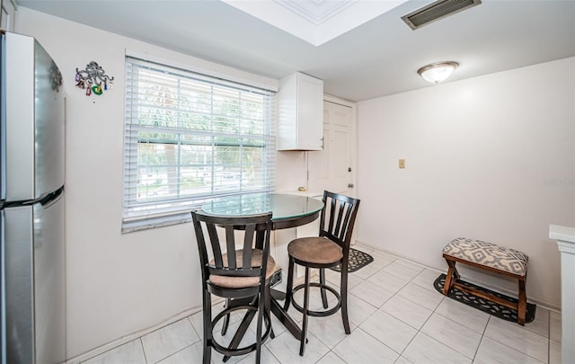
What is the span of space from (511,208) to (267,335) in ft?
8.74

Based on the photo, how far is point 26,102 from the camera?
786mm

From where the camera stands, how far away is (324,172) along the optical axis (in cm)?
328

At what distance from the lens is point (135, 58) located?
1746 mm

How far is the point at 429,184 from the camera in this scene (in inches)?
116

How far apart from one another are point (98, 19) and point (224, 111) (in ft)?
3.41

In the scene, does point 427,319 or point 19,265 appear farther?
point 427,319

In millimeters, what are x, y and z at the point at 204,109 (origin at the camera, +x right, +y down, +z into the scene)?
(-764, -669, 2119)

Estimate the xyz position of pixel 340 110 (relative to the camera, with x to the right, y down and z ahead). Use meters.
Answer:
(0.79, -1.08, 3.45)

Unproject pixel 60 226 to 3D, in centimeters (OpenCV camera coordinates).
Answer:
(-132, 26, 134)

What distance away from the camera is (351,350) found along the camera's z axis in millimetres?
1655

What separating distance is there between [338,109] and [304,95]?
1079 mm

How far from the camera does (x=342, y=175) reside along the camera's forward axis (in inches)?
140

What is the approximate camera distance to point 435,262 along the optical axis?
2900mm

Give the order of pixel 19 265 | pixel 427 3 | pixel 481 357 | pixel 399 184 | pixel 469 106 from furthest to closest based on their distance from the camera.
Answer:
pixel 399 184 → pixel 469 106 → pixel 481 357 → pixel 427 3 → pixel 19 265

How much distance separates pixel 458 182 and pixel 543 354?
1.63m

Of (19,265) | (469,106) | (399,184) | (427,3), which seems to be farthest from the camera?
(399,184)

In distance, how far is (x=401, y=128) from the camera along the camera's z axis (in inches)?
125

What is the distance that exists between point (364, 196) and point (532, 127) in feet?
6.55

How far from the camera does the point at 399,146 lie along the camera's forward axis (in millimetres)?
3211

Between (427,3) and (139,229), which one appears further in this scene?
(139,229)

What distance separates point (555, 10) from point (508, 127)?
3.94ft

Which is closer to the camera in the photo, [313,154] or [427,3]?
[427,3]
